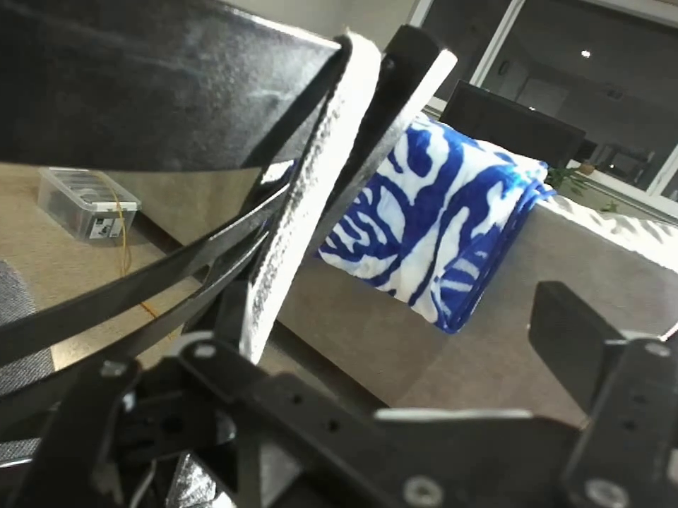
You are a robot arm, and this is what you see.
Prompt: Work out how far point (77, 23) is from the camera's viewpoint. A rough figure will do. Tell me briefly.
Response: Roughly 10 cm from the viewpoint.

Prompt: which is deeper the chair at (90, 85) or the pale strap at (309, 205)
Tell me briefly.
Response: The pale strap is the farther one.

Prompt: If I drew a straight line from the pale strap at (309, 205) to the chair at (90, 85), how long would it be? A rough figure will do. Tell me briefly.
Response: I'd say 10 cm.

